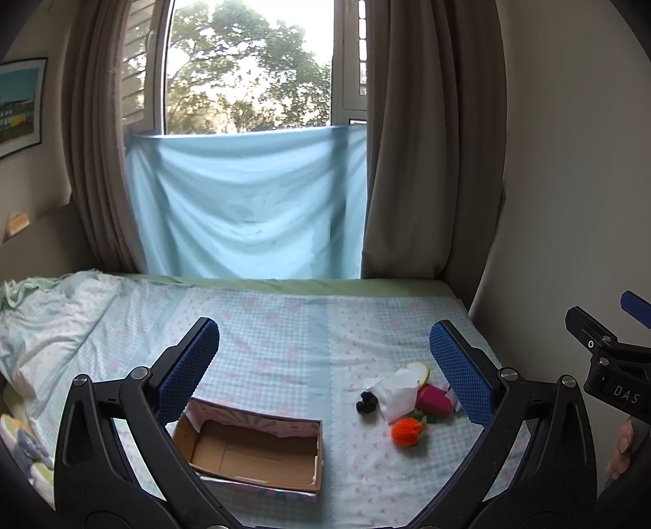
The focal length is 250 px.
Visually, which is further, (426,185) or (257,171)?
(257,171)

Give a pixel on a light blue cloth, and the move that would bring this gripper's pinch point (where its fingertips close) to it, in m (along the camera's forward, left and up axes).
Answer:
(252, 203), offset (1.013, 0.347, 0.252)

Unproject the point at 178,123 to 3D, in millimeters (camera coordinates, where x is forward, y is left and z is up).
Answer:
(987, 742, 630)

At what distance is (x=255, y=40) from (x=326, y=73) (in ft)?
1.285

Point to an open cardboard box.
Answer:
(252,452)

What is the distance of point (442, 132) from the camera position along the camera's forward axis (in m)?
0.748

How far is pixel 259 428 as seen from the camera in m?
0.468

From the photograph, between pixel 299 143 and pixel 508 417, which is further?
pixel 299 143

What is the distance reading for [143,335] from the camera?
2.336 feet

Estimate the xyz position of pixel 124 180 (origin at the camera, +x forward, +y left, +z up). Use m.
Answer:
(0.884, 0.966, 0.327)

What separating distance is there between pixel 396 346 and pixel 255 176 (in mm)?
916

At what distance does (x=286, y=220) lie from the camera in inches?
46.65

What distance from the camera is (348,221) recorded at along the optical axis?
1.204 meters

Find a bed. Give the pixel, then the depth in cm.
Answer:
(284, 325), 82.8 cm

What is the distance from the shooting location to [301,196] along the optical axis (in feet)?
3.739

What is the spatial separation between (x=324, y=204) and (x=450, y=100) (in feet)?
2.358

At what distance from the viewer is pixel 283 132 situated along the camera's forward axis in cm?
101.7

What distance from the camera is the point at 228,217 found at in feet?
3.833

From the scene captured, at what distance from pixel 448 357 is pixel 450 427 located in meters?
0.617
